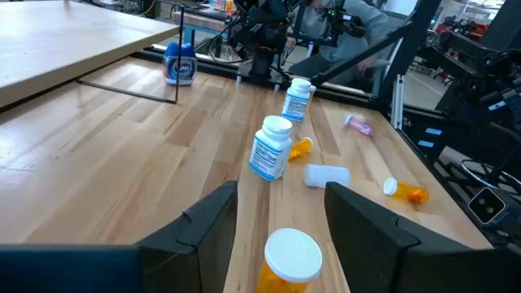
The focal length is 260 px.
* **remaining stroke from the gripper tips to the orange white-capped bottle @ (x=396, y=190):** 265 mm
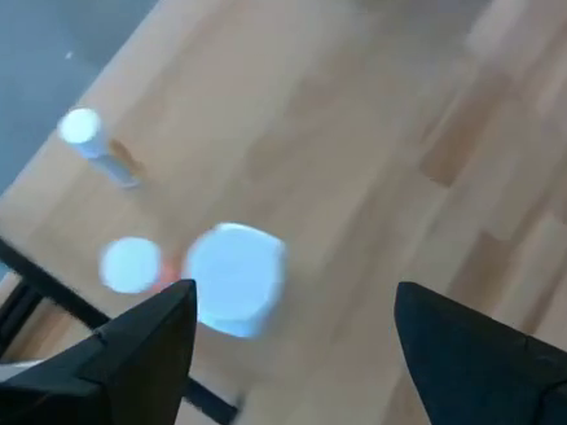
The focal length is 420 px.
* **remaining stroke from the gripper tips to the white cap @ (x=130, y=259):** 83 mm
